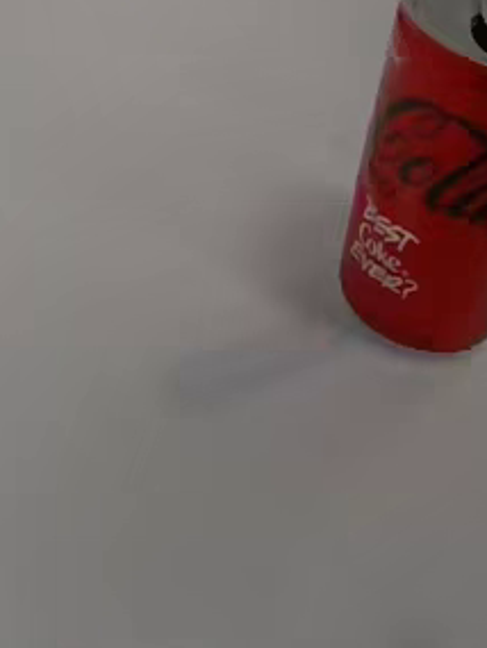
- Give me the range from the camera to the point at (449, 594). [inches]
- Its depth is about 8.3 inches.
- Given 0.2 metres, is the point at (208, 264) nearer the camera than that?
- nope
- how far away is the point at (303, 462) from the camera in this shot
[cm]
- Estimated at 23.0 centimetres.
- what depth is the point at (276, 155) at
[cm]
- It's 30.5 centimetres away.
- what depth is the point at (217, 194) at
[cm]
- 29.1 centimetres from the camera.
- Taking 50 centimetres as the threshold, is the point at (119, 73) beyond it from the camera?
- nope
